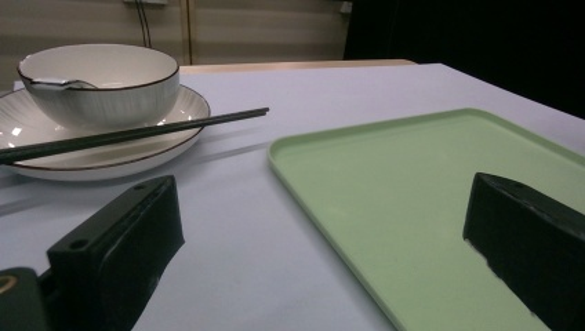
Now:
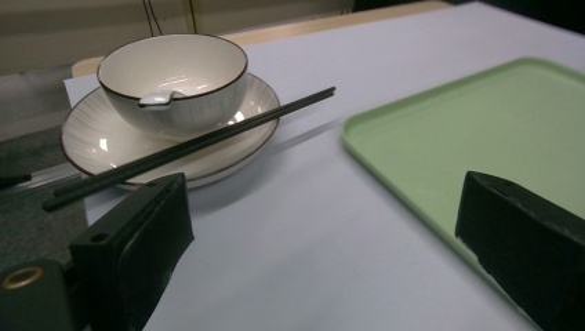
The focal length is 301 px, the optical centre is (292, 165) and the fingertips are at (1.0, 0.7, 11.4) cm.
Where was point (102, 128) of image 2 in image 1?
[25, 121]
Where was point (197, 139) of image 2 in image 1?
[108, 134]
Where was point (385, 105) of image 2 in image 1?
[320, 132]
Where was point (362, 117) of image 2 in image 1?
[293, 140]
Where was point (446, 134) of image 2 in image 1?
[377, 164]
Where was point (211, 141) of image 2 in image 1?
[123, 137]
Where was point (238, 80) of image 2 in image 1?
[158, 84]
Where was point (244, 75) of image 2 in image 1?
[173, 83]
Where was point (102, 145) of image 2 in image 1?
[14, 133]
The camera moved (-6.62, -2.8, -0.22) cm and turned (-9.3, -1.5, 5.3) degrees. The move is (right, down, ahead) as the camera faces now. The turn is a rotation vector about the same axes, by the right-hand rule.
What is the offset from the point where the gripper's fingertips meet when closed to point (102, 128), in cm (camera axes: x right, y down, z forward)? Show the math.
Same point in image 1: (25, 121)
Lens distortion: small
Corrected for the turn = (25, 121) rotated by (9.3, 1.5, -5.3) degrees = (26, 96)
Shift in x = 26 - 102 = -76 px
Pixels from centre = 26 - 292 = -266 px
Depth = (focal length × move right - pixels from centre × move ahead) / shift = (301 × (-6.62) - (-266) × (-0.22)) / (-76) = (-1992.62 - 58.52) / (-76) = -2051.14 / (-76) = 27.0 cm
Right of the camera ≈ -17.2 cm
Down from the camera ≈ -3.3 cm
Offset = (right, down, depth) - fingertips = (-17.2, -3.3, 27.0) - (1.0, 0.7, 11.4) = (-18.2, -4.0, 15.6) cm
Between the fingers? no
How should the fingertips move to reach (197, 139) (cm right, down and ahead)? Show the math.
Same point in image 1: (108, 134)
Lens distortion: small
Corrected for the turn = (108, 134) rotated by (9.3, 1.5, -5.3) degrees = (110, 102)
Shift in x = 110 - 197 = -87 px
Pixels from centre = 110 - 292 = -182 px
Depth = (focal length × move right - pixels from centre × move ahead) / shift = (301 × (-6.62) - (-182) × (-0.22)) / (-87) = (-1992.62 - 40.04) / (-87) = -2032.66 / (-87) = 23.4 cm
Right of the camera = (x - centre x) × depth / focal length = (197 - 292) × 23.4 / 301 = -7.4 cm
Down from the camera = (y - centre y) × depth / focal length = (139 - 165) × 23.4 / 301 = -2.0 cm
Offset = (right, down, depth) - fingertips = (-7.4, -2.0, 23.4) - (1.0, 0.7, 11.4) = (-8.4, -2.7, 12.0) cm
Between the fingers? no
